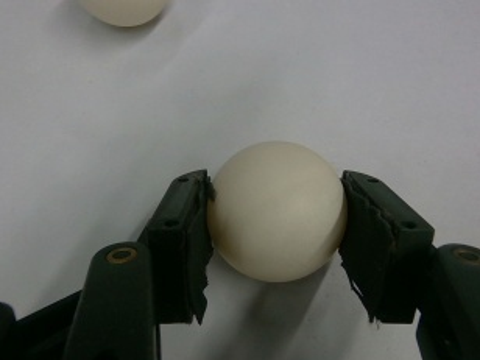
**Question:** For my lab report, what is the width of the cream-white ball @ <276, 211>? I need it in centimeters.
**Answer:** 3.2cm

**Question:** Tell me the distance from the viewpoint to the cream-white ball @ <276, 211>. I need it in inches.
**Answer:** 2.8in

